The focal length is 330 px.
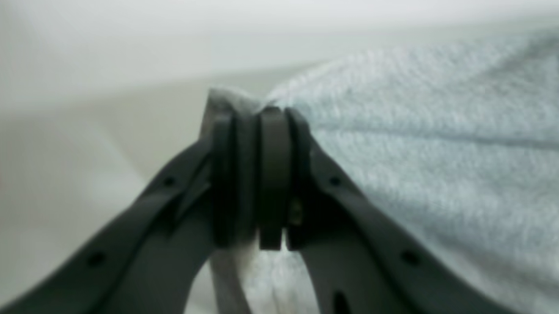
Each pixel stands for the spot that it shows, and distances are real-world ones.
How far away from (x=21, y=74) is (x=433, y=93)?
0.270 m

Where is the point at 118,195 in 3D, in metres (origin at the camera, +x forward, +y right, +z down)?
(0.216, -0.108, 0.026)

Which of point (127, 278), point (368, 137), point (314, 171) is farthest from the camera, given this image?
point (368, 137)

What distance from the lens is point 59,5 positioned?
21.7 cm

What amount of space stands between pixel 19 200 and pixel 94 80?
9.6 centimetres

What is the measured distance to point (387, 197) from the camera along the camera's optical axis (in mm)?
195

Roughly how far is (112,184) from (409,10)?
23.2cm

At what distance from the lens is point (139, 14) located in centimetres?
21.9

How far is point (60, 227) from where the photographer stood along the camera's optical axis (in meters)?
0.214

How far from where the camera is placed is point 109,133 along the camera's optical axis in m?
0.217

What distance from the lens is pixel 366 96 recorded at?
0.652 feet

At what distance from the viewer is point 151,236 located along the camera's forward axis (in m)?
0.067

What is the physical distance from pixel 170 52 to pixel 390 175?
16.2cm

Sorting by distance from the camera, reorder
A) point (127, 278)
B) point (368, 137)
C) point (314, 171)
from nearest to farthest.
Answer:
point (127, 278)
point (314, 171)
point (368, 137)

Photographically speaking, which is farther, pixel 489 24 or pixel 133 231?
pixel 489 24

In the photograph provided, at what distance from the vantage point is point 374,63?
202 mm

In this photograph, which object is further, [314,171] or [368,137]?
[368,137]

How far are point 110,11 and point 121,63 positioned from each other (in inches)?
1.46

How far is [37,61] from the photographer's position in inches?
8.51

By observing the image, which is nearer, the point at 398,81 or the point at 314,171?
the point at 314,171

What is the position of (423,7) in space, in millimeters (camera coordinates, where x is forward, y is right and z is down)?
(228, 96, -101)

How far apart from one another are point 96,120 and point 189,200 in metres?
0.173

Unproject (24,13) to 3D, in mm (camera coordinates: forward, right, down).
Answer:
(217, -179, -101)
